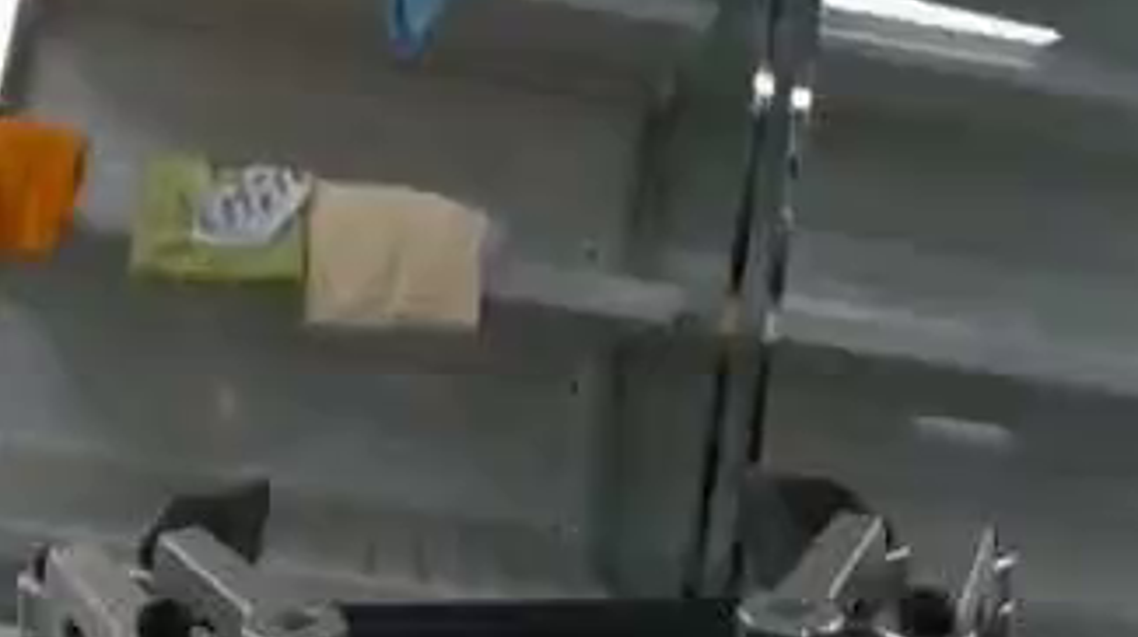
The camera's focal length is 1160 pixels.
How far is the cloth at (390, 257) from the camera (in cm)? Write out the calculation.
Real span ≈ 18.9 cm
Edge pixels: (308, 254), (483, 262)
Span in pixels = sqrt((483 - 308)^2 + (262 - 254)^2) = 175 px
Depth = focal length * real span / span in pixels = 1160 * 18.9 / 175 = 125.3 cm
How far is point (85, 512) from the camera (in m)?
1.313
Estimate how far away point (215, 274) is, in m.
1.231
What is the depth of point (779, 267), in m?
1.191
